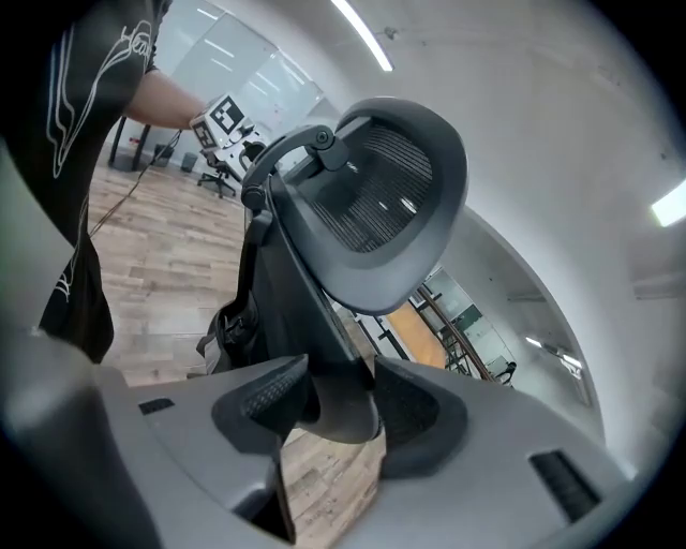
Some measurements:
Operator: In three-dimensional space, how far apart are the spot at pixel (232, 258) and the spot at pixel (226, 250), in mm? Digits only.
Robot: 132
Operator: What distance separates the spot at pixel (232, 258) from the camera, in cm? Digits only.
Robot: 146.7
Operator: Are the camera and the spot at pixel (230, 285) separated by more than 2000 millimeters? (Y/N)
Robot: N
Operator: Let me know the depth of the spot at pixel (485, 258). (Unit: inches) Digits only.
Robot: 169.5
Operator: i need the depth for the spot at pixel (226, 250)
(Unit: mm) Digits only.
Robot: 1485
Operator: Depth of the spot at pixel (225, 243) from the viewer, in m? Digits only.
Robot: 1.531
